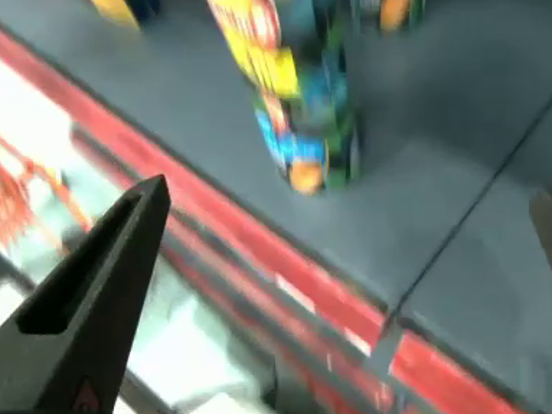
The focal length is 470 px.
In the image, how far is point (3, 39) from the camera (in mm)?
555

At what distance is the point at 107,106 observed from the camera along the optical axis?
1.526ft

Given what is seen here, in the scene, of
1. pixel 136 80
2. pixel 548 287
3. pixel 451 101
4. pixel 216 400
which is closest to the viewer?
pixel 548 287

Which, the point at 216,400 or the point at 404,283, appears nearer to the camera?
the point at 404,283

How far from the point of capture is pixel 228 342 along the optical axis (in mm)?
1318

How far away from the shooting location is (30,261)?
4.982 ft

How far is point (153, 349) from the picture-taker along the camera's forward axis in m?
1.402

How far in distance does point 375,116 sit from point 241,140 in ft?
0.369

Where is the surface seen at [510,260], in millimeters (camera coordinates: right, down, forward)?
(152, 35, 293)

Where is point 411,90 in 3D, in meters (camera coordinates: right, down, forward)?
(0.112, -0.096, 0.379)

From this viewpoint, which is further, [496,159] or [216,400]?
[216,400]

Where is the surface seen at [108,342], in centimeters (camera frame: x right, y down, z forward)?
(-3.1, 2.5, 9.1)

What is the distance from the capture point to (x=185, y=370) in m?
1.346

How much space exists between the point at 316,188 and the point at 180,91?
178mm

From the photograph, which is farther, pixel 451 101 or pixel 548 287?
pixel 451 101

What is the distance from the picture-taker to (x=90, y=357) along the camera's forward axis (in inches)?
3.28

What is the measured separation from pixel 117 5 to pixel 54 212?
1.212 metres

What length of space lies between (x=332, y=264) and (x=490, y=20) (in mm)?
260

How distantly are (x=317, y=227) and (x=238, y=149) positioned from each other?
0.338 feet

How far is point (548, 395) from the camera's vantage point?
0.820ft

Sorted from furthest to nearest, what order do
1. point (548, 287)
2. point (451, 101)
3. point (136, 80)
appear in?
point (136, 80) → point (451, 101) → point (548, 287)

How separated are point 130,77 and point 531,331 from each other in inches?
16.03

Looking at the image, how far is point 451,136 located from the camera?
348mm
